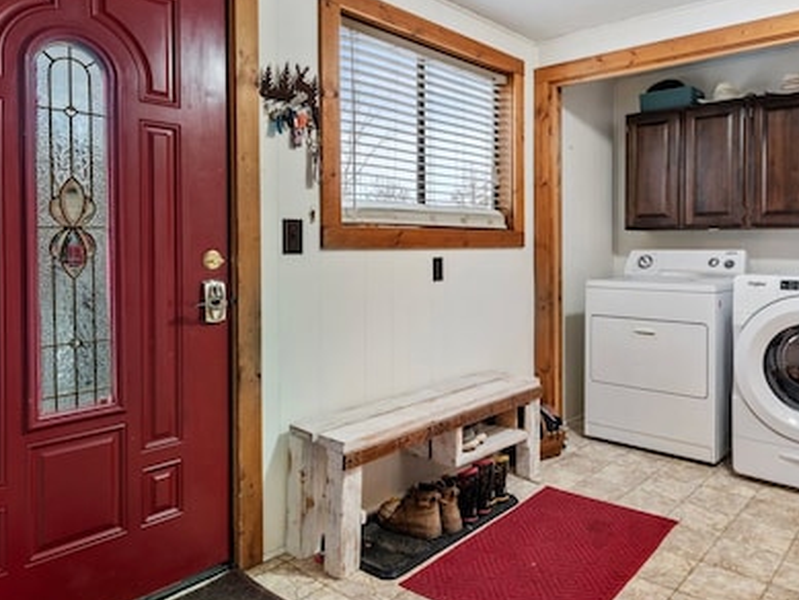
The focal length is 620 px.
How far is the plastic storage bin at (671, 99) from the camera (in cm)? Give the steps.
Opposite edges: (639, 103), (703, 93)
Real span parallel to the image plane: about 38.3 cm
Span in pixels = sqrt((703 - 639)^2 + (103 - 93)^2) = 65 px
Distance = focal length * real span / span in pixels = 620 * 38.3 / 65 = 365.3 cm
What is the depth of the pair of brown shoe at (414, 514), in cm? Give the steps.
Opposite edges: (376, 516), (459, 506)
Real span parallel to the image plane: about 32.7 cm
Span in pixels = sqrt((459 - 376)^2 + (516 - 506)^2) = 84 px
Distance = focal length * real span / span in pixels = 620 * 32.7 / 84 = 241.4 cm
